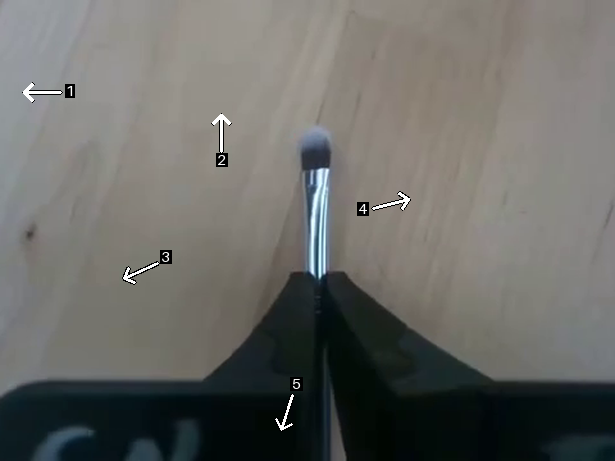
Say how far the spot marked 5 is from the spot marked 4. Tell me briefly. The distance separating the spot marked 5 and the spot marked 4 is roughly 2.1 in.
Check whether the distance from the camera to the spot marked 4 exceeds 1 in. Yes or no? yes
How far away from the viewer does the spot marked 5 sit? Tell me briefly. Looking through the camera, the spot marked 5 is about 1.4 in away.
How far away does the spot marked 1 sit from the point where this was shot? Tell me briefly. In camera coordinates, the spot marked 1 has a depth of 2.8 in.
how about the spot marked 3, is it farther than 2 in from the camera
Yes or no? yes
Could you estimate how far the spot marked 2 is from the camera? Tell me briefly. In this image, the depth of the spot marked 2 is roughly 3.0 in.
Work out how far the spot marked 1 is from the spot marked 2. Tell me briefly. The 3D distance between the spot marked 1 and the spot marked 2 comes to 1.4 in.
